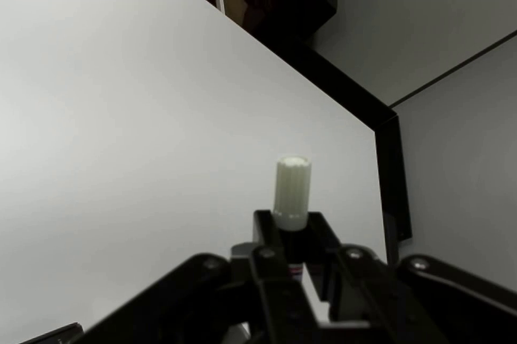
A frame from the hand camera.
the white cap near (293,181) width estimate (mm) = 14
